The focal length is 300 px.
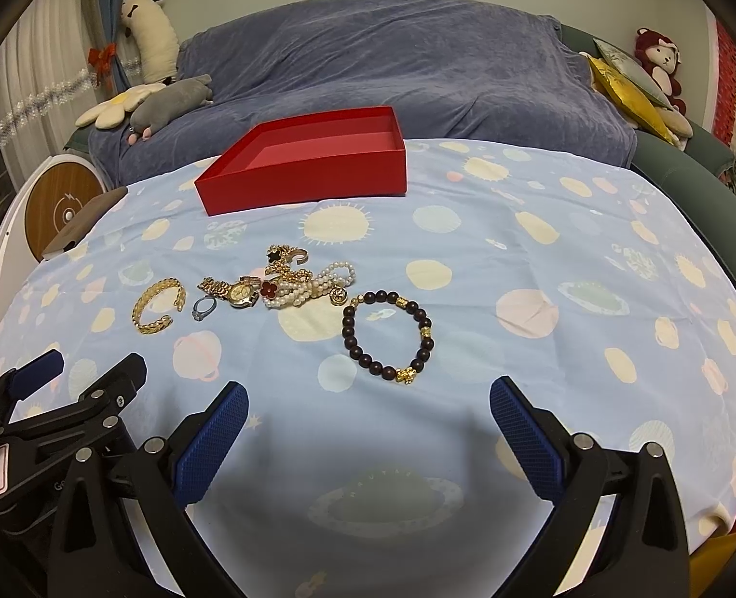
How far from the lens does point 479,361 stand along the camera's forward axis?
168mm

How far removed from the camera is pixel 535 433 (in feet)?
0.24

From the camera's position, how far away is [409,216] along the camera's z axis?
10.87 inches

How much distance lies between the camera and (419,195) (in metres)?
0.30

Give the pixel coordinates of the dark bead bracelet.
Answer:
(389, 336)

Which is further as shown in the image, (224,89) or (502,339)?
(224,89)

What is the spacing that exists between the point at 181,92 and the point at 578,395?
1.53 m

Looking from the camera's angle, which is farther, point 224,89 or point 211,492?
point 224,89

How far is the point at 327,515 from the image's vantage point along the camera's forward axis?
4.54 inches

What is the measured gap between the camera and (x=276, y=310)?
0.21 meters

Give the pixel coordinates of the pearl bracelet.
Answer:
[313, 285]

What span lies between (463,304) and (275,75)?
133.7cm

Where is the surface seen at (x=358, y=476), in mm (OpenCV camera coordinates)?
(-5, 89, 129)

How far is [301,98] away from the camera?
788 millimetres

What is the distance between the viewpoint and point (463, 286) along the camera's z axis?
0.690ft

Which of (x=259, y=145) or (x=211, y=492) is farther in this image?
(x=259, y=145)

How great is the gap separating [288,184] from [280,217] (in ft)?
0.12

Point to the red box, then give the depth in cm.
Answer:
(304, 176), 28.3 cm

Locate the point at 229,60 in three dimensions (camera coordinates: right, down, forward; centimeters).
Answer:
(-70.5, -120.9, 101.7)

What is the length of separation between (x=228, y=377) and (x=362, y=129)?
0.45 metres
